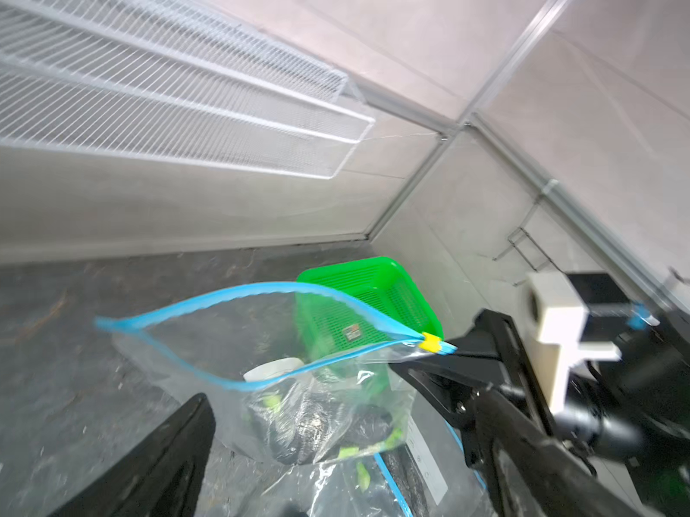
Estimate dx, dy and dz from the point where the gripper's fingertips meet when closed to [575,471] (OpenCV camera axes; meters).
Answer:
(0.050, -0.003, -0.032)

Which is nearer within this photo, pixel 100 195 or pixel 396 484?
pixel 100 195

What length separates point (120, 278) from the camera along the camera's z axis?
0.517 m

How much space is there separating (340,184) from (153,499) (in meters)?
0.731

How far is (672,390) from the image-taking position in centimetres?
18.2

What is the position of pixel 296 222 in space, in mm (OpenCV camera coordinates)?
(-133, -93, 791)

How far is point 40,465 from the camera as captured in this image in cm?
35.4

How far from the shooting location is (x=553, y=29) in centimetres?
62.9

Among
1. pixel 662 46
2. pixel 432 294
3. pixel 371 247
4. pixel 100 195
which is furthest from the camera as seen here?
pixel 371 247

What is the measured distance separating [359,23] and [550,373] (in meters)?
0.509

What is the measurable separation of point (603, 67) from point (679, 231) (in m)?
0.335

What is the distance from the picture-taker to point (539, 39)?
649 millimetres

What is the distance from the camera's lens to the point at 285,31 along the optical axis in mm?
410

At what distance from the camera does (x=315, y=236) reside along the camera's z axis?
882mm

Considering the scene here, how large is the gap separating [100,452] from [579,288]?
54.8cm

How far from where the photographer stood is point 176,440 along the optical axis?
0.254 feet

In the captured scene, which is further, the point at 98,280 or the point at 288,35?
the point at 98,280

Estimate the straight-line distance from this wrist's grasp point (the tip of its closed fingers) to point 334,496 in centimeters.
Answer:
51.1

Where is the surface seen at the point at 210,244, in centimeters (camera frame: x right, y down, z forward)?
(-30.6, -3.1, 65.9)

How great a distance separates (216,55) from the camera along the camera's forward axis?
379 mm

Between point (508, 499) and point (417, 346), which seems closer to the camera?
point (508, 499)

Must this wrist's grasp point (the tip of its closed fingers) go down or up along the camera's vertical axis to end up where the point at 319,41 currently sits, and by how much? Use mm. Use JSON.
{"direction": "up", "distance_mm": 368}

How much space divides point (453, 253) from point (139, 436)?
31.32 inches

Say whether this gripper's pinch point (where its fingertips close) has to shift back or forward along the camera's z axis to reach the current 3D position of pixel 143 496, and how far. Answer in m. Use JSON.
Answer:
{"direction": "back", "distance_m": 0.030}

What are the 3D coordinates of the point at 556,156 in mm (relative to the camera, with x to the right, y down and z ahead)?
(482, -218, 651)

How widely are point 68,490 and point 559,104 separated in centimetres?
103.9

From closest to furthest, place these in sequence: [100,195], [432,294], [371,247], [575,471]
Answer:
[575,471] → [100,195] → [432,294] → [371,247]
